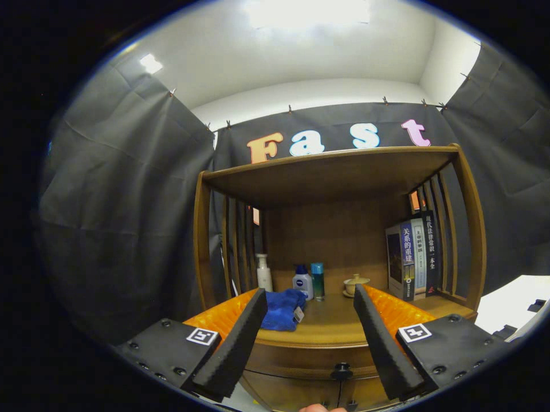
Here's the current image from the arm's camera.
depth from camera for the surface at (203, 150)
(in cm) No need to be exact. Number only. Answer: 146
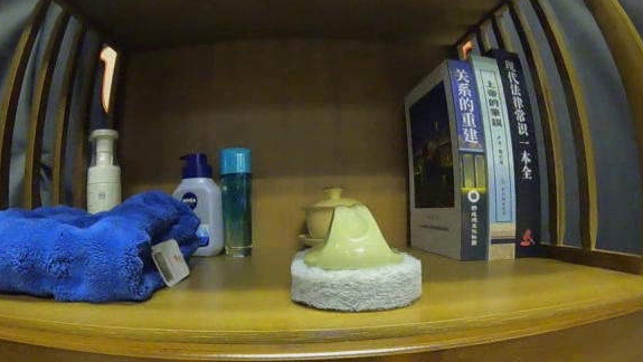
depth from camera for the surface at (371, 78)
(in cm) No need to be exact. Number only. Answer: 56
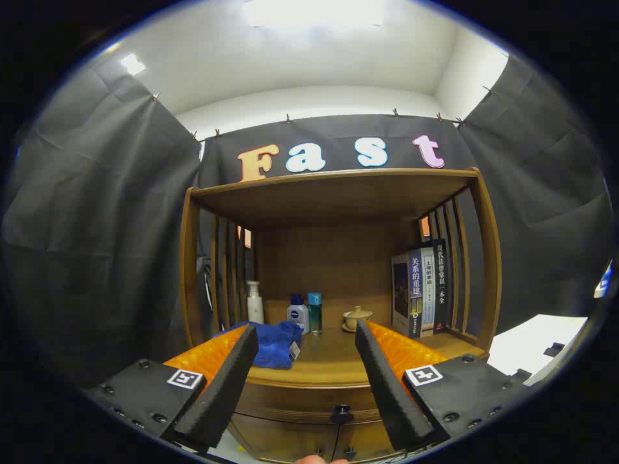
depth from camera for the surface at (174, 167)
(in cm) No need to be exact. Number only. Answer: 110
